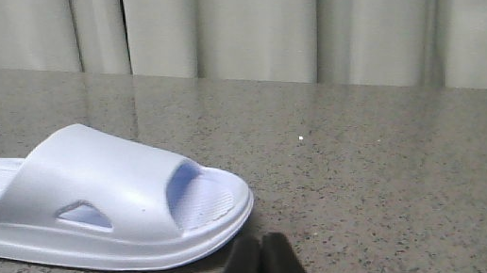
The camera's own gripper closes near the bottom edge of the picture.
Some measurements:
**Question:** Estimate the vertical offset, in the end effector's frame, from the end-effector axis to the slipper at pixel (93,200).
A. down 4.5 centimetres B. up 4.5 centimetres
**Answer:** A

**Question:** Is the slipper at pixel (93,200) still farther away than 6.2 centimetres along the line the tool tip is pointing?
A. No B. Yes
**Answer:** B

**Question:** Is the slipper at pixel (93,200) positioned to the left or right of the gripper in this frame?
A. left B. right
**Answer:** A

